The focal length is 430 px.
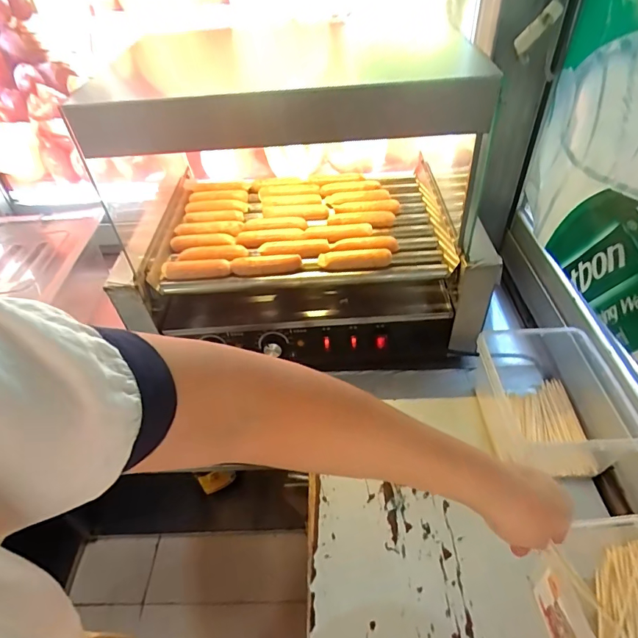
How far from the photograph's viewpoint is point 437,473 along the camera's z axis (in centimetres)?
32.7

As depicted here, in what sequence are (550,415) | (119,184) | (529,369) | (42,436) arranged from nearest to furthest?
1. (42,436)
2. (550,415)
3. (529,369)
4. (119,184)

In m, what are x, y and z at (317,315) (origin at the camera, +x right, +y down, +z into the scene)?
(-0.002, -0.006, 0.735)

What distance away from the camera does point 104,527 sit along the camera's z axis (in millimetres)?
1316

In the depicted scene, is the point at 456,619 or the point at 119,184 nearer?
the point at 456,619

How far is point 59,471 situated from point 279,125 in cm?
38.6

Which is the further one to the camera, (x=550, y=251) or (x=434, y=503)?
(x=550, y=251)

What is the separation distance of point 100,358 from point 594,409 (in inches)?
28.56

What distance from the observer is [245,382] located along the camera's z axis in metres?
0.29

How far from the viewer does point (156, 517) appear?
53.14 inches

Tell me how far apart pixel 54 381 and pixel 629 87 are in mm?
666

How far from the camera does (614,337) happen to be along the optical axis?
561 millimetres

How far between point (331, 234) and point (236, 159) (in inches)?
13.70

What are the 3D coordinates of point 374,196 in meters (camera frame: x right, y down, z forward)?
(0.105, -0.233, 0.822)

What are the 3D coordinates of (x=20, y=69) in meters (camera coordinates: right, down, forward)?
(-0.626, -0.524, 0.908)

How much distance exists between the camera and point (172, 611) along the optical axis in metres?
1.22

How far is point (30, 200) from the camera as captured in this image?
1098 millimetres

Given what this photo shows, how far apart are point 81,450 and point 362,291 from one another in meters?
0.58

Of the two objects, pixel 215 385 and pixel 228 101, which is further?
pixel 228 101

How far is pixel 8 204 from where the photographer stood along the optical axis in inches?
42.47

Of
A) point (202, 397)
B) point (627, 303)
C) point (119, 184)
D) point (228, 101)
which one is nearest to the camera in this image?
point (202, 397)

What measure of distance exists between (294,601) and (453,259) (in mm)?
1070

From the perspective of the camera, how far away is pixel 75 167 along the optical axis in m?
1.03
